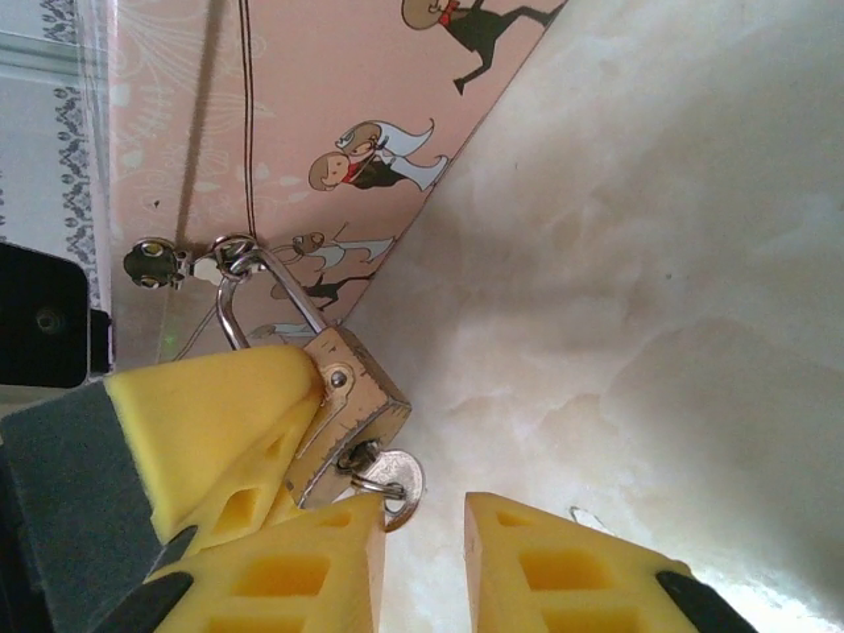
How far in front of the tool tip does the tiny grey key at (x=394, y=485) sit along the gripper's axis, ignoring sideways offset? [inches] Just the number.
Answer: 0.3
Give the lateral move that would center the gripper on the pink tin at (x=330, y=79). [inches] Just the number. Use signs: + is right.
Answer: -0.8
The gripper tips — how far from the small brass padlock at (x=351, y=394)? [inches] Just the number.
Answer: 1.1
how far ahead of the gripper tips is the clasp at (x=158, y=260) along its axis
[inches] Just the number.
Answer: 2.6
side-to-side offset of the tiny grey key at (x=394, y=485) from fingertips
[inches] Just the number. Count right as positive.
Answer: -0.2
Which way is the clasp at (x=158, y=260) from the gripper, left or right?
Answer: left
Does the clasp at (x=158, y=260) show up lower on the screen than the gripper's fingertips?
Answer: no
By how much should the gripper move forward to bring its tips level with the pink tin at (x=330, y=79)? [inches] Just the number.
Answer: 2.1
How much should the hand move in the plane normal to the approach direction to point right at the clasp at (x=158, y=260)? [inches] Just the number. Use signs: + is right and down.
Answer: (-2.8, -1.0)
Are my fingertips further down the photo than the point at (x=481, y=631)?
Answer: no
